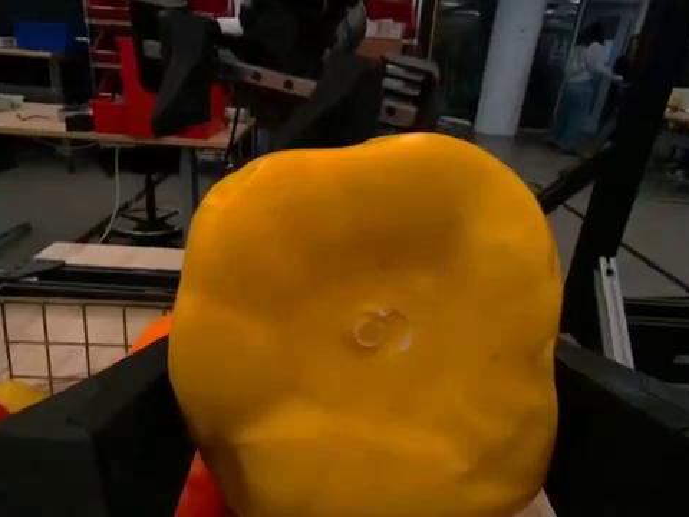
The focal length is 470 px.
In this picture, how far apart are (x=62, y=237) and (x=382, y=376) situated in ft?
10.309

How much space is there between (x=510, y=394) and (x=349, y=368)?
0.026 metres

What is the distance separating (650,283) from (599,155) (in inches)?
112.33

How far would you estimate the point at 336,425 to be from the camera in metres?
0.075

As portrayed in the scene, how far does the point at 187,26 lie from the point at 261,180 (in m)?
0.224

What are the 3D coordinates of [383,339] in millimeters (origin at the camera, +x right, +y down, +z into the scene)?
(6, 13, 77)

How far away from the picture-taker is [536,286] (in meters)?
0.076

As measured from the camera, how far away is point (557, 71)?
5.053 metres

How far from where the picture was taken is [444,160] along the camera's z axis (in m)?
0.078

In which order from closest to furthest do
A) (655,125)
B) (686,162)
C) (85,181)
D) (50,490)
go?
(50,490)
(655,125)
(85,181)
(686,162)

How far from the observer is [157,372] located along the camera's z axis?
0.244 feet

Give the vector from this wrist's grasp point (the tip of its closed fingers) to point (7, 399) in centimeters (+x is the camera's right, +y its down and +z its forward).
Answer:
(-20.9, 6.6, 15.9)

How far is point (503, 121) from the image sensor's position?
16.930 feet

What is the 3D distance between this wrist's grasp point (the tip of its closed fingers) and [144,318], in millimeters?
511

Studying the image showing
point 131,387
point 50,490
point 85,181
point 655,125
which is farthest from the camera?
point 85,181

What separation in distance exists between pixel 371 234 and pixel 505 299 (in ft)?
0.079

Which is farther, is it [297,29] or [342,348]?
[297,29]

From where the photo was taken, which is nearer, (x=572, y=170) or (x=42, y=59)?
(x=572, y=170)

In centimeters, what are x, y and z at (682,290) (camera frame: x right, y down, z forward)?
(202.0, 19.4, 286.3)

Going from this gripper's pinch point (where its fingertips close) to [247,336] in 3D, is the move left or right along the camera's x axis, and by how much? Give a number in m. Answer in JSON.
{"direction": "left", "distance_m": 0.020}

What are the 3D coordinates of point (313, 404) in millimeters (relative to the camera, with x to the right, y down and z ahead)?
(-5, 24, 75)

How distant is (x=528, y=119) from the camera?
526.5 centimetres

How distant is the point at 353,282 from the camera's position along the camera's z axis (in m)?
0.077

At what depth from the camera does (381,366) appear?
7.7 cm

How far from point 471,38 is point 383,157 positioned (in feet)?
18.012

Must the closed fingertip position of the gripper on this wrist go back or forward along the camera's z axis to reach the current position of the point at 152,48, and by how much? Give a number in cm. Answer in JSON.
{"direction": "forward", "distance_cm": 16.7}

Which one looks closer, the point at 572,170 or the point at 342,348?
the point at 342,348
